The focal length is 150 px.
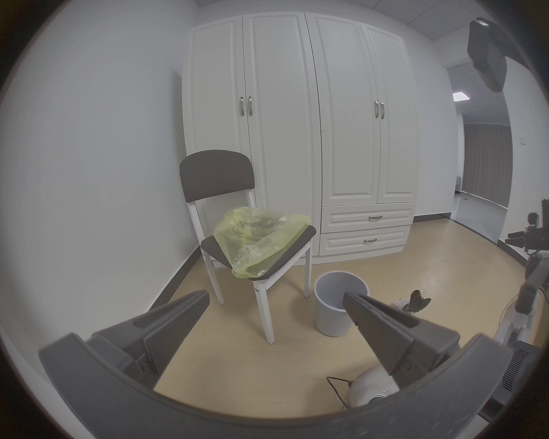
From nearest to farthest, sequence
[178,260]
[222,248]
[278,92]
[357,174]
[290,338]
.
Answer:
1. [222,248]
2. [290,338]
3. [278,92]
4. [357,174]
5. [178,260]

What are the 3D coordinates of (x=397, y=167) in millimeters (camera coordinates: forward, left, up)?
(783, -824, 348)

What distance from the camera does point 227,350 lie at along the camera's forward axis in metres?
0.51

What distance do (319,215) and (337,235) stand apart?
20.2 centimetres

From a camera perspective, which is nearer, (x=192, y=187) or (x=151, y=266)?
(x=192, y=187)

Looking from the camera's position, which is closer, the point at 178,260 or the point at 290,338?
the point at 290,338

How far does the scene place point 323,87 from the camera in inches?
24.97

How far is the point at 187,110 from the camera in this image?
26.61 inches

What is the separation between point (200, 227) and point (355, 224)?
3.026 feet

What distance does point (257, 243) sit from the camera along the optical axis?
43.7 cm

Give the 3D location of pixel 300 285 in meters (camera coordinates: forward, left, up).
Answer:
(0.868, -0.162, -0.412)

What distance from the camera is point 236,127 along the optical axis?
0.73 m

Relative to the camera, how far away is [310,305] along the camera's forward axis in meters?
0.72

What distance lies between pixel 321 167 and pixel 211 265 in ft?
2.58

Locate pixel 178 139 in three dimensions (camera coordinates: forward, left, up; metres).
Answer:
(0.979, 0.770, 0.646)

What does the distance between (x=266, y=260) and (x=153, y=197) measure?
83.9cm

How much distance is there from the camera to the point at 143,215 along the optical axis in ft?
2.19

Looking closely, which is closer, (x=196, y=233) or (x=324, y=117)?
(x=196, y=233)

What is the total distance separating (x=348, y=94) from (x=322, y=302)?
1069 millimetres

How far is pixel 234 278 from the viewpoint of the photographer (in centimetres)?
97.4

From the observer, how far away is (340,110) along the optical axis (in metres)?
0.68

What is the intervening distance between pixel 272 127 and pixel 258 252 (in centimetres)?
67.5

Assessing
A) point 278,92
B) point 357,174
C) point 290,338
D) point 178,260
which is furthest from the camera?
point 178,260
